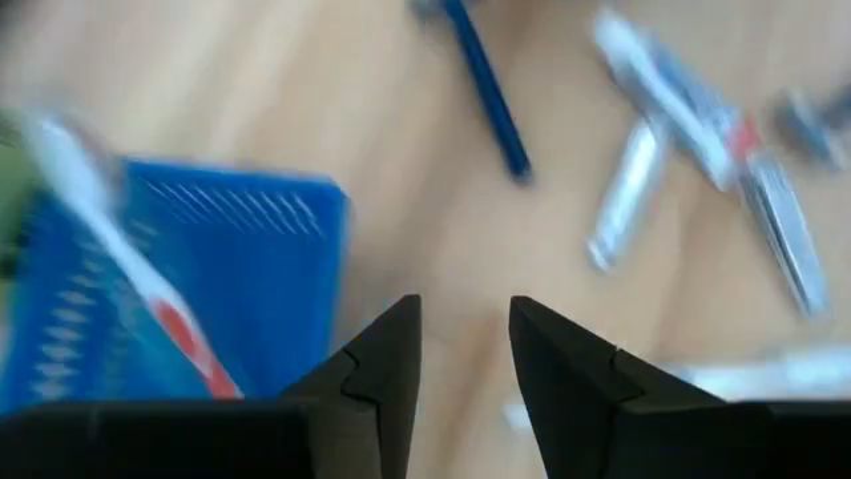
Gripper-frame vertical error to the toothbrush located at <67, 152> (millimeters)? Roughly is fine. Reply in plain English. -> Shift 35 millimeters up to line up.
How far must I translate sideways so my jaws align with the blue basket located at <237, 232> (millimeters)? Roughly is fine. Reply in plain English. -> Just about 104 millimeters to the left.
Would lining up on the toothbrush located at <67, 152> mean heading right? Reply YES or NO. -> NO
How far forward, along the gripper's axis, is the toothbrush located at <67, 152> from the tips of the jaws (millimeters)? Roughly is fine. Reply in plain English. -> Estimated 50 millimeters.
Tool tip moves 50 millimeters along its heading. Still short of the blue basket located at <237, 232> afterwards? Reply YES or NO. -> YES
